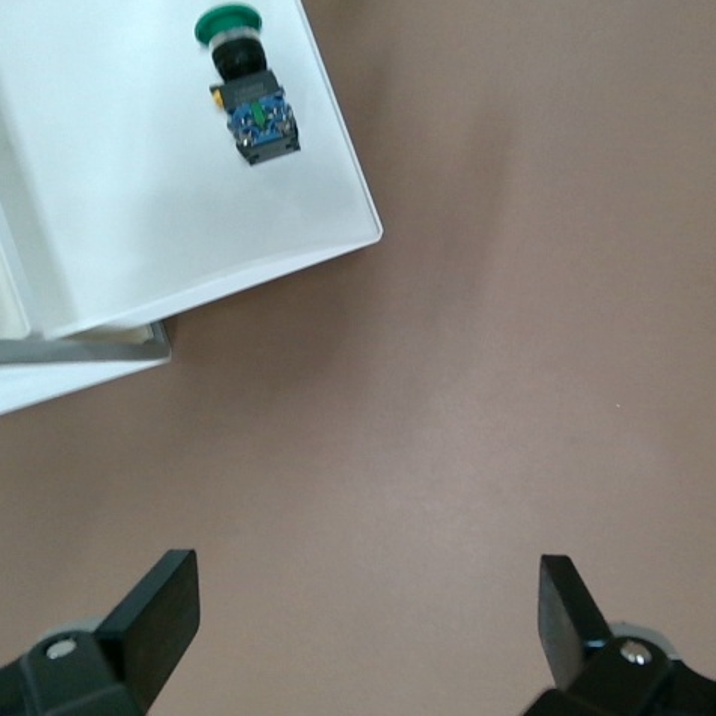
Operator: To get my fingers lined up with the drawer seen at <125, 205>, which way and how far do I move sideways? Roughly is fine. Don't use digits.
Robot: left by one hundred fifty-eight millimetres
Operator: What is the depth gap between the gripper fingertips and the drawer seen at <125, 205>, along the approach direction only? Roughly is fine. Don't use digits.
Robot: one hundred ninety-eight millimetres
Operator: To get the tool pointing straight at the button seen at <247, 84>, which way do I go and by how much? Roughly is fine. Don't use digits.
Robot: left by seventy-nine millimetres, then up by one hundred ninety-one millimetres
